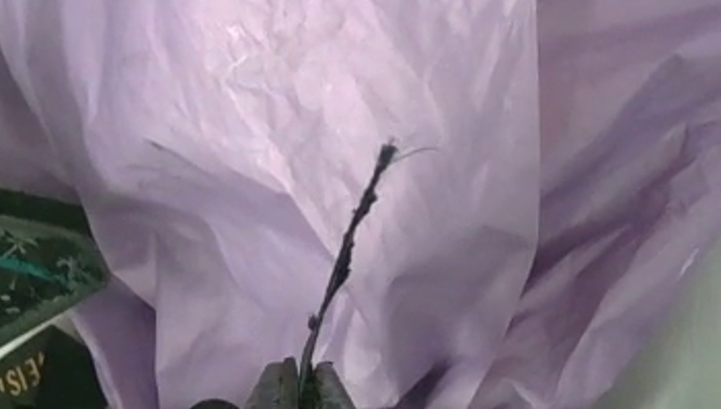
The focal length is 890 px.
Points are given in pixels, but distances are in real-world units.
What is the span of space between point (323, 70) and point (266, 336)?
0.062 m

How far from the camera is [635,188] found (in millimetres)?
186

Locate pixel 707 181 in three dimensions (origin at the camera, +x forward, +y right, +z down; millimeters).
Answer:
(182, 69, -4)

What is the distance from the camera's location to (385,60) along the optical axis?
14.9 cm

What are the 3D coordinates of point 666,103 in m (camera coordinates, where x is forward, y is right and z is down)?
(0.176, 0.058, -0.019)

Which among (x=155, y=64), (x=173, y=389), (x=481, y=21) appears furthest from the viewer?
(x=173, y=389)

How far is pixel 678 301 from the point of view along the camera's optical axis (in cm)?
19.8

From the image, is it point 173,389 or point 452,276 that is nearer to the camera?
point 452,276

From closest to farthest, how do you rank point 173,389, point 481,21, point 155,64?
1. point 481,21
2. point 155,64
3. point 173,389

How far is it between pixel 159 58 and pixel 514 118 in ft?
0.218

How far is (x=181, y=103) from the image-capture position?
0.542 feet

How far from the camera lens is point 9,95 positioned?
20.7cm

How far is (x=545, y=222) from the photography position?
0.186 meters

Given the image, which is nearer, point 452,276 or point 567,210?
point 452,276

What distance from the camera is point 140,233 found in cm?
19.0

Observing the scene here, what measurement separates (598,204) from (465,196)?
0.150 feet

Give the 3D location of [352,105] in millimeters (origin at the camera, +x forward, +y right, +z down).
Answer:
(152, -2, -16)

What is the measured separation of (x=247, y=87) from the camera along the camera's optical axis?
15.8 cm

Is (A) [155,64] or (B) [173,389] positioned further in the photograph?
(B) [173,389]

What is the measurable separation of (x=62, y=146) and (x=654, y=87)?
0.121 meters

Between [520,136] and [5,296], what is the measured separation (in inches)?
4.44

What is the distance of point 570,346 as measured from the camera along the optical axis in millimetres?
185
